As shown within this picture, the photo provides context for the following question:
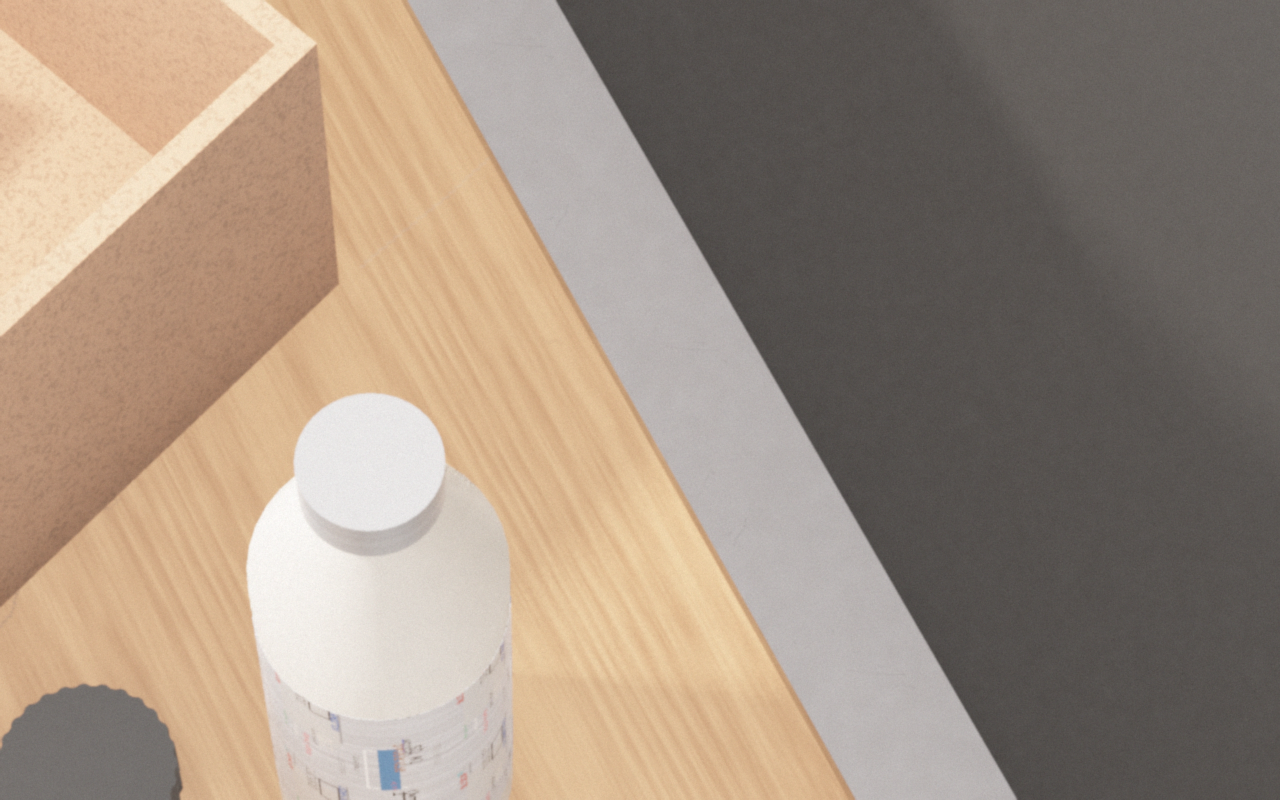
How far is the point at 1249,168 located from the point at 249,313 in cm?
30.6

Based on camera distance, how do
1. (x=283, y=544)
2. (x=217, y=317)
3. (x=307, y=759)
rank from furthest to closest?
1. (x=217, y=317)
2. (x=307, y=759)
3. (x=283, y=544)

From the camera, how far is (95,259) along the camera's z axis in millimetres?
945

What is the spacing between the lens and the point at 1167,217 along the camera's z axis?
4.149 ft

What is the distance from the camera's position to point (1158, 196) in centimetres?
126.4

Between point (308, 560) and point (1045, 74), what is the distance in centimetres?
49.1

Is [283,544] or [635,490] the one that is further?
[635,490]

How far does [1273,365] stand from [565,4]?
65.4 cm

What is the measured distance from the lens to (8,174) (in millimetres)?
1080

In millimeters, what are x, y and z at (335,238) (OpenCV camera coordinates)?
(-76, -40, 1078)

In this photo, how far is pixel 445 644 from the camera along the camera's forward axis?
892 mm

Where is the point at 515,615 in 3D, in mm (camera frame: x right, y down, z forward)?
(-30, 52, 1036)

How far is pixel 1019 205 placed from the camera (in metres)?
1.386

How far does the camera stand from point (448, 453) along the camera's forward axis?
1053mm

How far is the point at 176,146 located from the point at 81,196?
0.131m

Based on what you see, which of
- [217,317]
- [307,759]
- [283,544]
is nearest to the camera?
[283,544]

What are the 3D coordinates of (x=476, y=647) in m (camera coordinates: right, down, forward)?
(-0.034, 0.052, 0.899)

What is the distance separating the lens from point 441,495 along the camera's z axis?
861mm

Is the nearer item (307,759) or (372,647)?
(372,647)

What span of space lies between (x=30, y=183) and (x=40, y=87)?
27mm

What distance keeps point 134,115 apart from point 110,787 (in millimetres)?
176

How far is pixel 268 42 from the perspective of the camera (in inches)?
38.00
